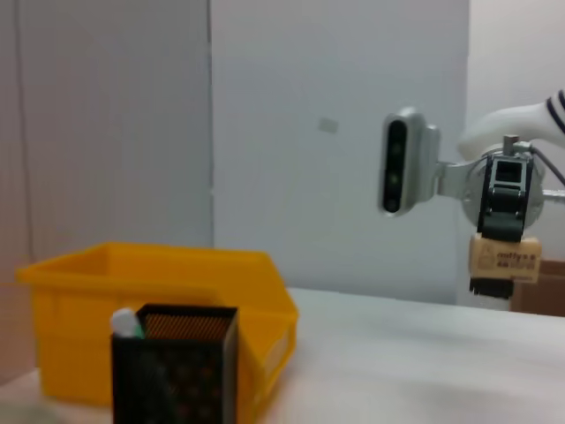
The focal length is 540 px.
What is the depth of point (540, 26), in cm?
235.4
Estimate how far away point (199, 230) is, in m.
0.888
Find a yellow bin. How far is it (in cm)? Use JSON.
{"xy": [79, 287], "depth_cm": 45.1}
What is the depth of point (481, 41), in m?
2.459
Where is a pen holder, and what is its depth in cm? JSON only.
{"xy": [175, 375], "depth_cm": 34.2}
